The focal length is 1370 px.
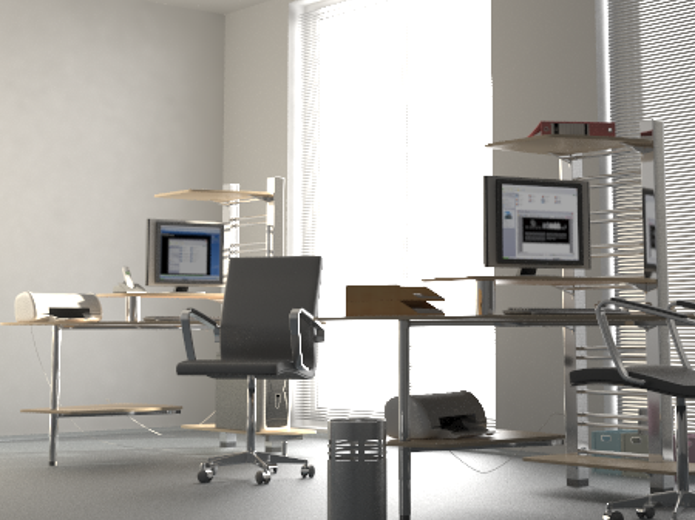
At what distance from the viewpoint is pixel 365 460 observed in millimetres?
4748

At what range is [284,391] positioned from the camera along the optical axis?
7.62m

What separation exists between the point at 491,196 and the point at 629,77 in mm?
1821

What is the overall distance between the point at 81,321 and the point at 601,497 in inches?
112

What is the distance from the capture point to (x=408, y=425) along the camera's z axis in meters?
5.01

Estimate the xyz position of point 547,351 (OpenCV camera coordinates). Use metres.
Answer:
(1.07, 0.49, 7.36)

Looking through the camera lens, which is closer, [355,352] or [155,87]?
[355,352]

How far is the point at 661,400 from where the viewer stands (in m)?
5.67

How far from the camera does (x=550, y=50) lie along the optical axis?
24.2ft

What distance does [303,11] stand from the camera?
9447 mm

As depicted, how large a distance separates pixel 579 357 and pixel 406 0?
338 centimetres

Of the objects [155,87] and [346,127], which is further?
[155,87]

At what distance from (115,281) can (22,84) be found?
4.79ft

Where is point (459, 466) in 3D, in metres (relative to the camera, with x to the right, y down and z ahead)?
(0.56, 1.03, 6.95)

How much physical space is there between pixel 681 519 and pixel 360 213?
414 cm

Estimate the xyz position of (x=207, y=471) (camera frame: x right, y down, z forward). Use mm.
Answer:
(-629, 951, 6328)

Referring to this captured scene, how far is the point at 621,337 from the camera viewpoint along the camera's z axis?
7037mm

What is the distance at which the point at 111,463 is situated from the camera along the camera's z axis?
7.27 meters

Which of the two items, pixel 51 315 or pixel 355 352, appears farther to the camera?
pixel 355 352

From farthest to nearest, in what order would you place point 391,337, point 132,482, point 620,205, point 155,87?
1. point 155,87
2. point 391,337
3. point 620,205
4. point 132,482

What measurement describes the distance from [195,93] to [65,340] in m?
1.99

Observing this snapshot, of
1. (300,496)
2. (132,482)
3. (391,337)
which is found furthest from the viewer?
(391,337)

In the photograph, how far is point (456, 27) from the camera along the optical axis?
8.09 metres
